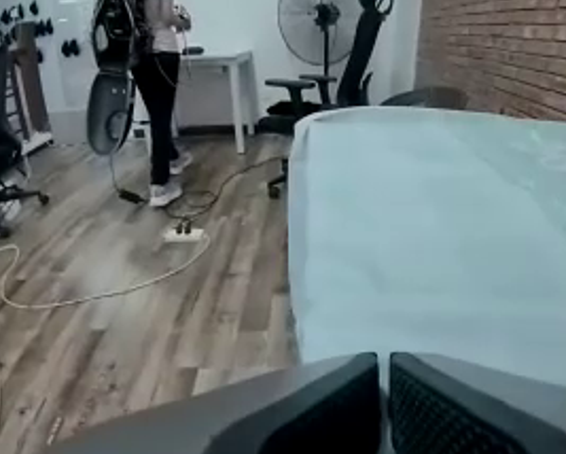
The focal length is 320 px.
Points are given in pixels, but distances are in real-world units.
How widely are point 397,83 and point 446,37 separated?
879 millimetres

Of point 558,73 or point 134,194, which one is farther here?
point 134,194

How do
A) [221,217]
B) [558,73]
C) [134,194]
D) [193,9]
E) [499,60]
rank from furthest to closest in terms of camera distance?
[193,9], [134,194], [221,217], [499,60], [558,73]

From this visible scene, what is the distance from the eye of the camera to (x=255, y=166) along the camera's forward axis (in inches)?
92.78

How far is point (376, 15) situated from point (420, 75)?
4.057 ft

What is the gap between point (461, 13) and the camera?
143.1 cm

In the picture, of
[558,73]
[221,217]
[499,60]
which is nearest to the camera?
[558,73]

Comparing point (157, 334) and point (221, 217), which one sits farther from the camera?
point (221, 217)

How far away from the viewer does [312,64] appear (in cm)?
245.8

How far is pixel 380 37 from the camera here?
240.4 centimetres

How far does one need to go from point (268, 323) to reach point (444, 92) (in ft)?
4.286

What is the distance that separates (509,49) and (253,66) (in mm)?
2179

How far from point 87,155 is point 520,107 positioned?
11.266ft

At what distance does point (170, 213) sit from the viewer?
6.181ft

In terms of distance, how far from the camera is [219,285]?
52.45 inches

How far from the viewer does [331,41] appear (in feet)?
7.576

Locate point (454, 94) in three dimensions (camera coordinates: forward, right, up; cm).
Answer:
(125.5, 76.8, 62.2)

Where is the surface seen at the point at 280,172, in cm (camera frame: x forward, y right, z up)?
(223.0, -2.2, 37.0)

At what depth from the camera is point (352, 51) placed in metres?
1.368

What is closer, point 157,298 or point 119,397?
point 119,397

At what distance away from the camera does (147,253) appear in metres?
1.569

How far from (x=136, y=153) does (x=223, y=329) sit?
88.42 inches

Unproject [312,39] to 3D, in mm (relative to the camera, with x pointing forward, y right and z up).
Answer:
(2333, 168, 1493)
